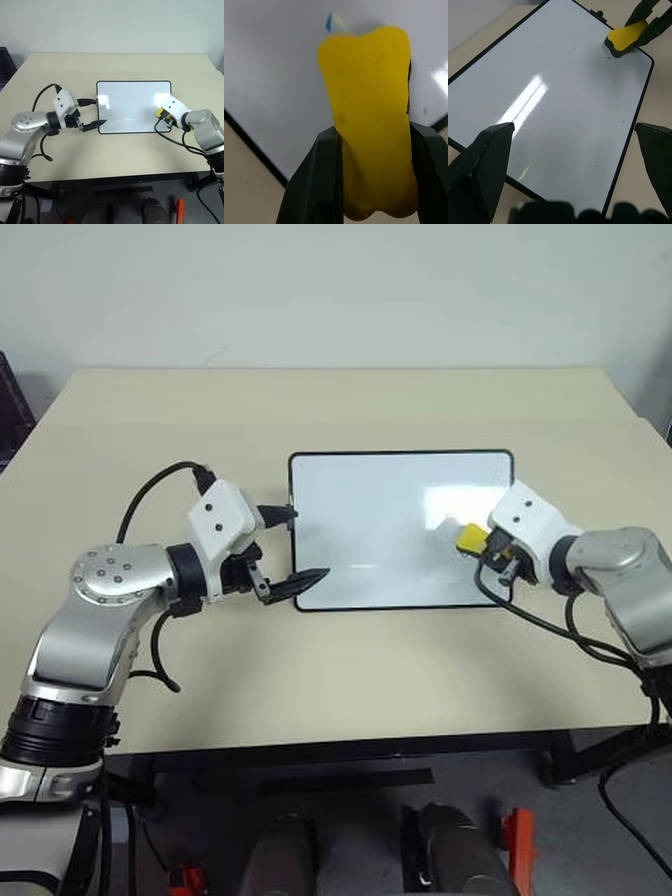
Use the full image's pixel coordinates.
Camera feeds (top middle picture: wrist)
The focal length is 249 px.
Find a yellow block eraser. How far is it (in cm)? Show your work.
Location: (369, 117)
Opposite edges: (361, 35), (389, 214)
Apparent size = √((389 − 361)² + (214 − 35)²) = 181 px
Actual size ≈ 6.2 cm
Depth = focal length × actual size / apparent size = 249 × 6.2 / 181 = 8.5 cm
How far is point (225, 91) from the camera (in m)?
0.123
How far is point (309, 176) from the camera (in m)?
0.068
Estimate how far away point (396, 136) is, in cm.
8.1
